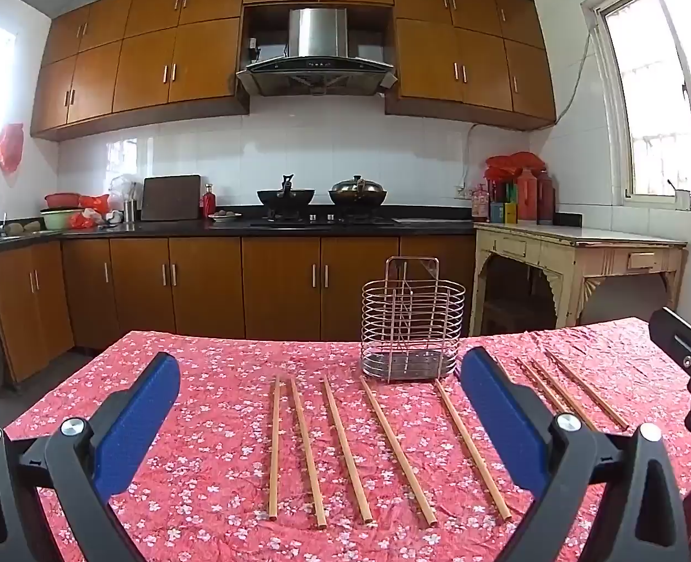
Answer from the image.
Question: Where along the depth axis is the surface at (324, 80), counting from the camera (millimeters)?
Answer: 1696 mm.

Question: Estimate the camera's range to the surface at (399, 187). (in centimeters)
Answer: 212.4 cm.

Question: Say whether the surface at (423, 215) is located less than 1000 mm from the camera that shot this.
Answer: No.

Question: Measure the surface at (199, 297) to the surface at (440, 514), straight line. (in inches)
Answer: 62.2 in.

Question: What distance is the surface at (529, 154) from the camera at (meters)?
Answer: 1.998 m.

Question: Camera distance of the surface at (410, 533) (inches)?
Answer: 8.5 in.

